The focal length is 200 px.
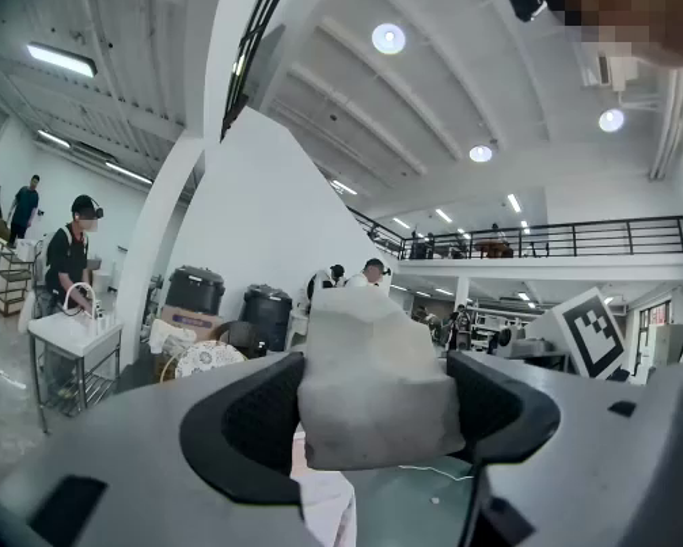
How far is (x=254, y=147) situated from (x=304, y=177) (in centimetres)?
93.7

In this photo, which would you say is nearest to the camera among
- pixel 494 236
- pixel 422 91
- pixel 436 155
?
pixel 422 91

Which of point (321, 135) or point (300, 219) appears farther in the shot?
point (321, 135)

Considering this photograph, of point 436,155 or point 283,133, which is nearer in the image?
point 283,133

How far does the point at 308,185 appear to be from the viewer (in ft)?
10.83

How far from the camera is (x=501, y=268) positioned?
395.8 cm

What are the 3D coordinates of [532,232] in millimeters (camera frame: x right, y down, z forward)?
(5070, -1018, 4007)

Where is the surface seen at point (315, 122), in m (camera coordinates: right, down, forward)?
(-0.942, -4.692, 5.518)

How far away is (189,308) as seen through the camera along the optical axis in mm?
1882

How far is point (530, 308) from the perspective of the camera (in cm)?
537.5

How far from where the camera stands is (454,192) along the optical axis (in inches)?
215.53

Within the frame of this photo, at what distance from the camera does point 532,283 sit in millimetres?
3945

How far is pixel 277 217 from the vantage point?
10.035 ft

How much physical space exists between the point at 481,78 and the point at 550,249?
4.40 metres

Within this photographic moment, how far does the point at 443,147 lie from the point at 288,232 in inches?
211.79

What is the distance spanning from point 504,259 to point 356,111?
549.3 cm

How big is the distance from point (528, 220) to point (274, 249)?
8.37 meters

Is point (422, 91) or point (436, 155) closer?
point (422, 91)

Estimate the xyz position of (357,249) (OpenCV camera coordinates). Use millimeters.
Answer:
(313, -476, 3959)

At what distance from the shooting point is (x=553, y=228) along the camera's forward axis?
132.13 inches

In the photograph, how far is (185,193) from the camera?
3909 mm

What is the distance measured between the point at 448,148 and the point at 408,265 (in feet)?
12.80

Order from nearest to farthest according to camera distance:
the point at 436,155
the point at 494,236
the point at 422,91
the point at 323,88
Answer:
the point at 422,91 → the point at 323,88 → the point at 494,236 → the point at 436,155
